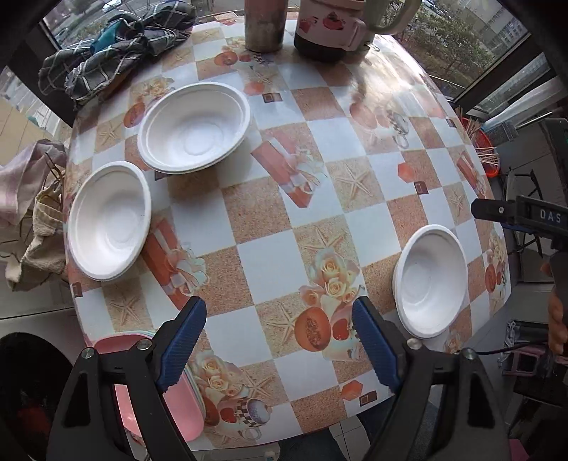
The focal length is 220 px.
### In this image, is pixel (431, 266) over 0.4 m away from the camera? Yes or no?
No

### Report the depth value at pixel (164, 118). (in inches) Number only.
8.4

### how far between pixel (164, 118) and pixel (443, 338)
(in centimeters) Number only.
49.1

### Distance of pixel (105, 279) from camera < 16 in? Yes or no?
Yes

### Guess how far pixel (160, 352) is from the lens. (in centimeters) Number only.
6.5

